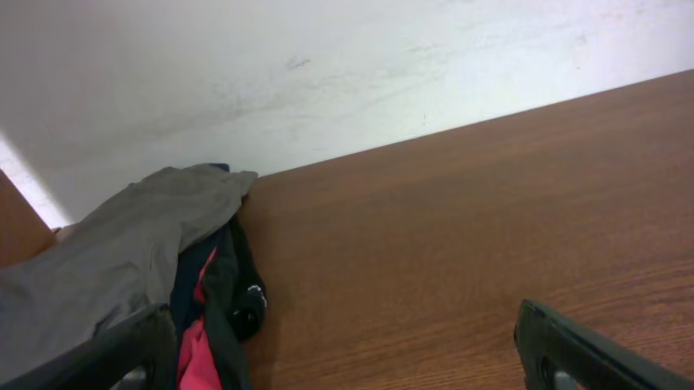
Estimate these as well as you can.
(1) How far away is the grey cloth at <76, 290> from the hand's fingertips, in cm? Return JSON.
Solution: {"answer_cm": 33.6}
